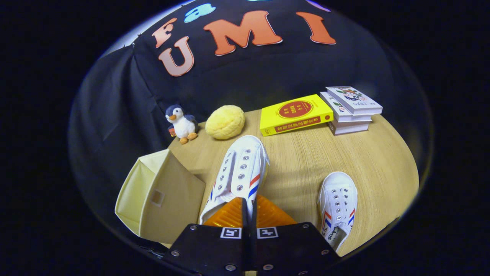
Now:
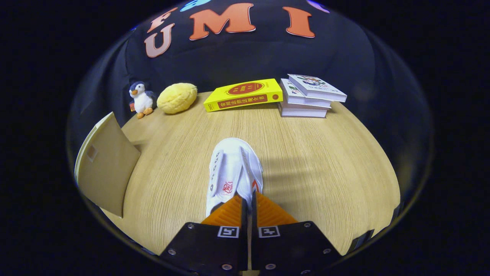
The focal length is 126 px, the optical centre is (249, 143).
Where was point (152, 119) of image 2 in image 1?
[201, 145]
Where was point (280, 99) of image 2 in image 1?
[331, 118]
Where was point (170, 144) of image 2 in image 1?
hidden
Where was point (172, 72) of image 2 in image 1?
[205, 91]
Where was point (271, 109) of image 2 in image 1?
[323, 127]
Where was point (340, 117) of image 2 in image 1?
[377, 126]
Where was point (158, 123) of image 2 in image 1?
[212, 150]
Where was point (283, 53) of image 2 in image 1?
[314, 64]
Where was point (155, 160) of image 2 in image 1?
hidden
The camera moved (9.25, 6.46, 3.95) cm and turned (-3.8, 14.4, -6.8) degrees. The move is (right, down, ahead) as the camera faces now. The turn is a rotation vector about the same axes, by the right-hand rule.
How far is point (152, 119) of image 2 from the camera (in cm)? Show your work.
Match in image 1: (201, 145)
Lens distortion: too large to triangulate
Depth by eye ≈ 43.2 cm
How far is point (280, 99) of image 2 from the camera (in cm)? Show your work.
Match in image 1: (331, 118)
Lens distortion: too large to triangulate
Depth by eye ≈ 36.6 cm
